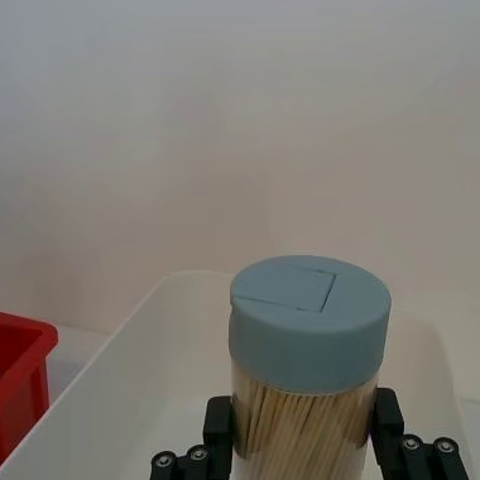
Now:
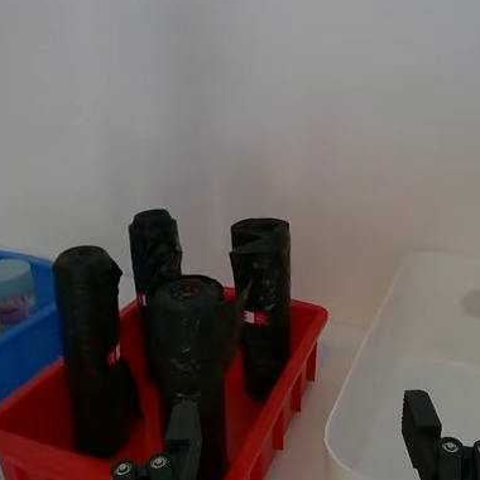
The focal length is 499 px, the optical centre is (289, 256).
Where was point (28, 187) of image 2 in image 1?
out of view
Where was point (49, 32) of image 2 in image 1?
out of view
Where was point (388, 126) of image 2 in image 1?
[143, 91]
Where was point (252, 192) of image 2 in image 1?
out of view
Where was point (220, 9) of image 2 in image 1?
out of view
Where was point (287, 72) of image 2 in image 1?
[2, 6]
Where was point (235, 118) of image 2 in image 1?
out of view
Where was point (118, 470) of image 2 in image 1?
on the gripper
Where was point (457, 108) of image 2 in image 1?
[224, 71]
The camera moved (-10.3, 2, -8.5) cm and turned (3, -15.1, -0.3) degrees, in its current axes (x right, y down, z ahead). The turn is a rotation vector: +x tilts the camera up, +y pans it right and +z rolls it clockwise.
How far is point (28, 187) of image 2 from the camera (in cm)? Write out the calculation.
In image 1: out of view, so can't triangulate
Depth ~ 67.1 cm
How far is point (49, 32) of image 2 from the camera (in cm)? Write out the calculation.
In image 1: out of view, so can't triangulate
Depth ~ 56.5 cm
